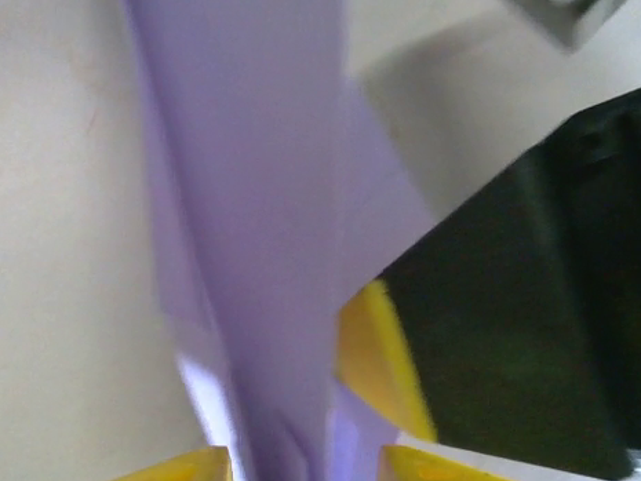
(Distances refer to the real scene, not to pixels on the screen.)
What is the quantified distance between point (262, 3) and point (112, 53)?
43 millimetres

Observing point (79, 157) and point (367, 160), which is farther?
point (367, 160)

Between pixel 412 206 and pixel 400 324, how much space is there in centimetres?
6.5

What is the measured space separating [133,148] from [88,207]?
0.018 meters

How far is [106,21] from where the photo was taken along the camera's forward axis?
0.132 metres

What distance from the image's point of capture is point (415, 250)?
0.106 m

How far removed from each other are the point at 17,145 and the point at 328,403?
101 mm

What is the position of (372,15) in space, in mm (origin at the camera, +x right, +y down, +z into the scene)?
(15, -66, 164)

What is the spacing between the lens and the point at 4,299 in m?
0.119

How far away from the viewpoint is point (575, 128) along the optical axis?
95mm

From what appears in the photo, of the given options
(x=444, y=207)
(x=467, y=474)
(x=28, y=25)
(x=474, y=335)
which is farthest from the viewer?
(x=444, y=207)

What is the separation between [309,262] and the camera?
0.151 meters

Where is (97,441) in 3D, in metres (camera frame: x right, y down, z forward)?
(-0.054, 0.048, 0.125)

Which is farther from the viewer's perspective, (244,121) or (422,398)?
(244,121)

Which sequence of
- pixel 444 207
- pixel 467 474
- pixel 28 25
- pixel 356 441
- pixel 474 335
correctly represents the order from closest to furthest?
pixel 467 474 < pixel 474 335 < pixel 28 25 < pixel 356 441 < pixel 444 207

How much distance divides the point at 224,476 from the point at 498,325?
0.178 ft

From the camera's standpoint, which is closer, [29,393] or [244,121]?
[29,393]

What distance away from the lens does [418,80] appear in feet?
0.558

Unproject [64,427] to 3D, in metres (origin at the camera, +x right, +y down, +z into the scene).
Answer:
(-0.060, 0.044, 0.122)

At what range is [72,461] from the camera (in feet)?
0.400

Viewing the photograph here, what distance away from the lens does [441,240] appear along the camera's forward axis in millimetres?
103

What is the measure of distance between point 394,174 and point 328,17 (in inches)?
1.91

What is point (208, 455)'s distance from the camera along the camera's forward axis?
0.083 m
